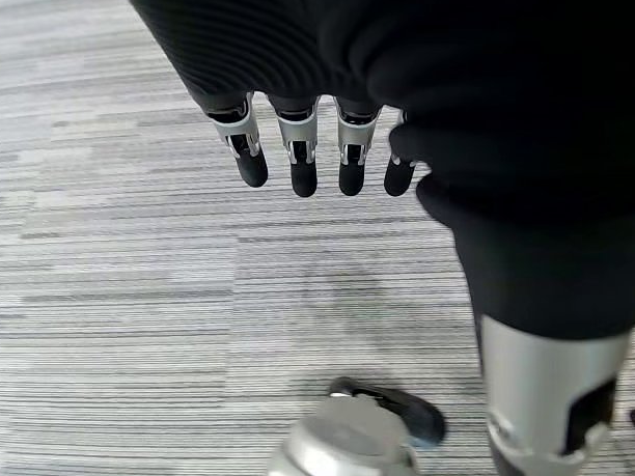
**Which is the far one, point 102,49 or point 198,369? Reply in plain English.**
point 102,49

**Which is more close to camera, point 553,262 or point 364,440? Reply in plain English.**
Point 553,262 is closer to the camera.

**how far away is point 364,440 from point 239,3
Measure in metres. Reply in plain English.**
Around 0.249 m.

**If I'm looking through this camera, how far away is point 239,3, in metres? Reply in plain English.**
Depth: 0.070 m.

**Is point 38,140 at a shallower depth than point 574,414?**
No.

